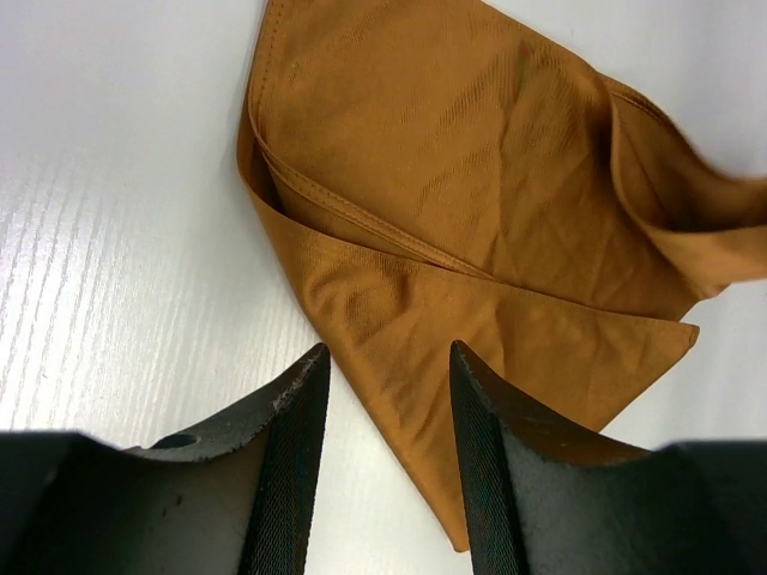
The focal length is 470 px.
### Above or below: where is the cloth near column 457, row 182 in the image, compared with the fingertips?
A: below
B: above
B

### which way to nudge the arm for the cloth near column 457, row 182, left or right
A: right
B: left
A

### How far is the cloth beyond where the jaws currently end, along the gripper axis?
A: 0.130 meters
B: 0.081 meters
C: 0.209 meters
A

